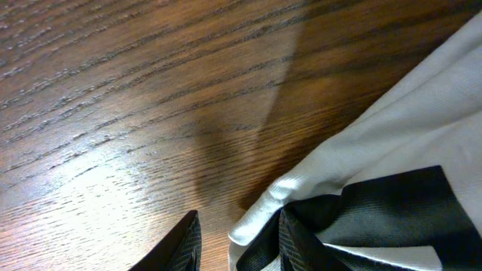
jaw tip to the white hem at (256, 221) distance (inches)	0.3
